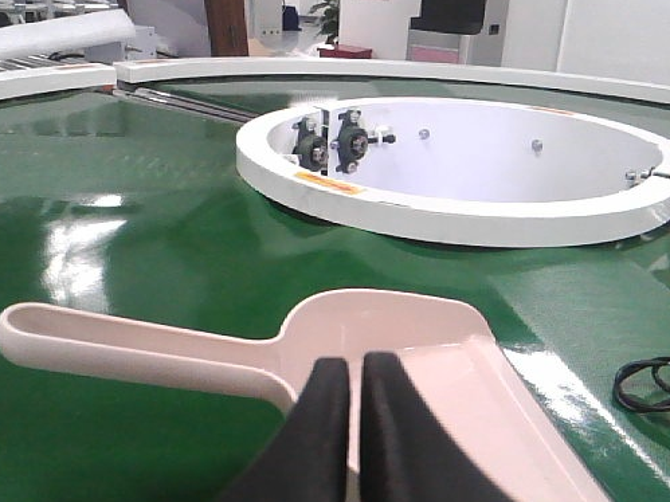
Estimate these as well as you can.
As for pixel x=638, y=199 and pixel x=27, y=400, the farther away is pixel x=638, y=199.
Along the camera's viewing axis, pixel x=109, y=399 is 39.4 centimetres out.
Relative to the camera, pixel x=7, y=54 sits at a depth of 153.1 centimetres.
The distance of pixel x=208, y=263 from pixel x=638, y=199 is about 43.9 centimetres.
